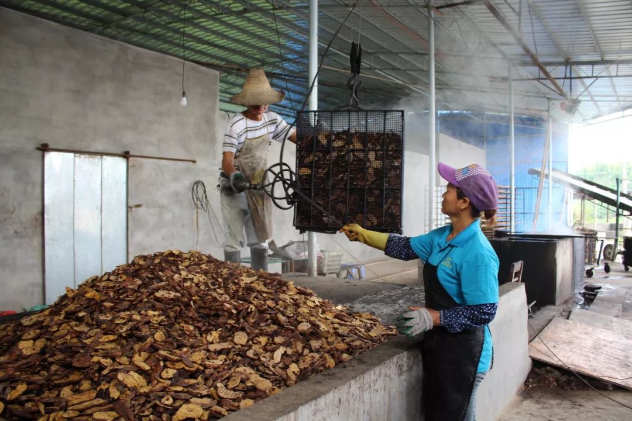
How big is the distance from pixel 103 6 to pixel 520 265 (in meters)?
8.21

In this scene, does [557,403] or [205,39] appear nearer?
[557,403]

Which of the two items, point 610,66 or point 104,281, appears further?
point 610,66

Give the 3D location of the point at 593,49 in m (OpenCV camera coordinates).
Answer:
(6.38, -3.71, 10.77)

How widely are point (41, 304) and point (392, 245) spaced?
539 cm

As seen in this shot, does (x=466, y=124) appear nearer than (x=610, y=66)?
No

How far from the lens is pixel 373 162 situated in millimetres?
3393

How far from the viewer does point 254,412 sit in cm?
160

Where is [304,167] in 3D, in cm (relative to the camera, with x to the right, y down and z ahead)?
(-9, -32, 343)

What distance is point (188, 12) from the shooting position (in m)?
8.64

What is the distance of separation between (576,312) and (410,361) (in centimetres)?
483

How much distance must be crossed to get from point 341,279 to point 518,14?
6490mm

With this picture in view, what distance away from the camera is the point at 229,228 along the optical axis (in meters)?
4.07

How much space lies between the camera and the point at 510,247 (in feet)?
22.7

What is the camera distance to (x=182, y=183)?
25.6 ft

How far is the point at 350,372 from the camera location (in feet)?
6.68

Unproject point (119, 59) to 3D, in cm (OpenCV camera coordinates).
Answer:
(-291, -224, 694)

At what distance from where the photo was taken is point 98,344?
2.05m

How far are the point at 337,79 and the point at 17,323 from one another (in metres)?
11.8

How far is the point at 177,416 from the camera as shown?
1.66 m

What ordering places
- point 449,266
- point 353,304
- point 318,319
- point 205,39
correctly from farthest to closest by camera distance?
1. point 205,39
2. point 353,304
3. point 318,319
4. point 449,266

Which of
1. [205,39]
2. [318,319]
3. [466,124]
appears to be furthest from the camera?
[466,124]

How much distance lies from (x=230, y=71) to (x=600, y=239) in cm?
1140
